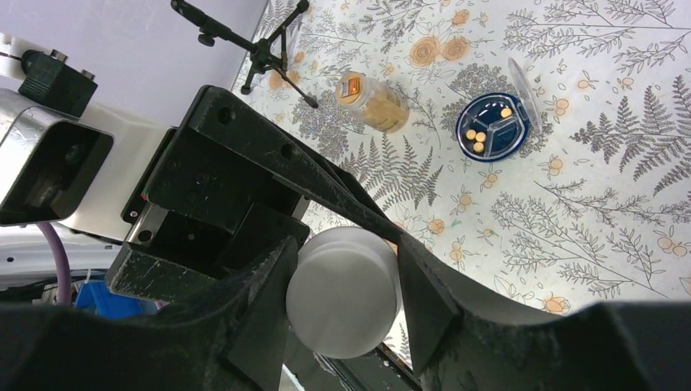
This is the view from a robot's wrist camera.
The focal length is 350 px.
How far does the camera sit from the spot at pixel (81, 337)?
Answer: Roughly 0.036 metres from the viewpoint.
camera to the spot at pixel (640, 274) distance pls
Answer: Estimated at 0.292 metres.
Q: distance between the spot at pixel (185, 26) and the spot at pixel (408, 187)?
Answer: Around 0.552 metres, point to point.
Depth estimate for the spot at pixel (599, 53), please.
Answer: Depth: 0.330 metres.
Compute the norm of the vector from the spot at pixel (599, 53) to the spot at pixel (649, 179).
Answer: Just about 0.128 metres.
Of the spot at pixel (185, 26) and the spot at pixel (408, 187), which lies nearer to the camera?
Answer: The spot at pixel (408, 187) is in front.
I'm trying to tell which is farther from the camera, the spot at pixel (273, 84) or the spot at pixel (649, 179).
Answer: The spot at pixel (273, 84) is the more distant one.
